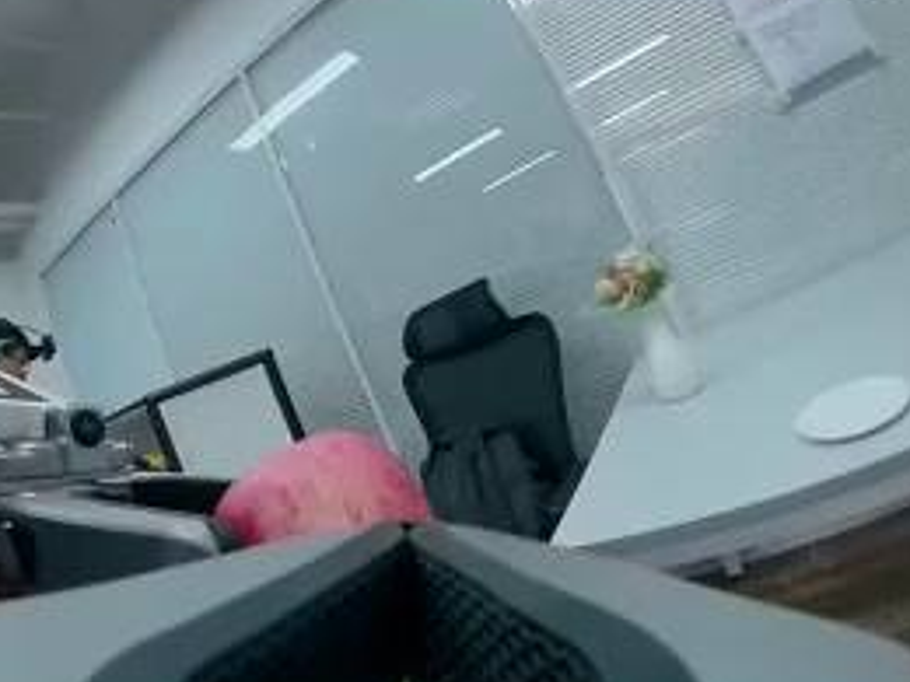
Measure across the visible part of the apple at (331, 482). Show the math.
Real size ≈ 6.2 cm
Opposite edges: (219, 501), (406, 471)
Size in the image = √((406 − 219)² + (501 − 471)²) = 189 px
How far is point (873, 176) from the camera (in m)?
1.187
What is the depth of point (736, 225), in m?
1.375
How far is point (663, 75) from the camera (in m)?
1.423
